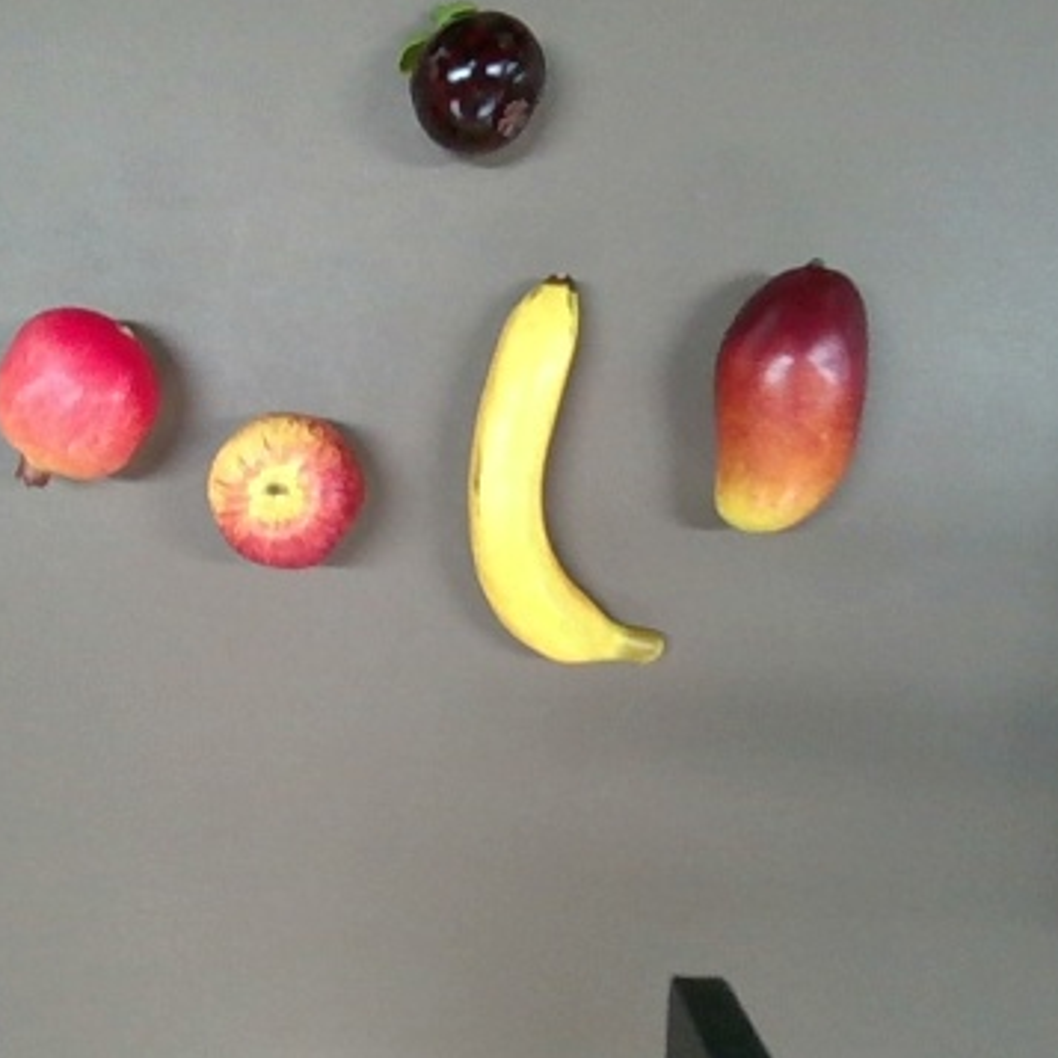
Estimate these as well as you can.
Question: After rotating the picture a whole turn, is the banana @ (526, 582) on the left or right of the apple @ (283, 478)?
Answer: right

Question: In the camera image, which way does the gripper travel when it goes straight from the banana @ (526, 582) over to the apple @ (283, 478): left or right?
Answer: left

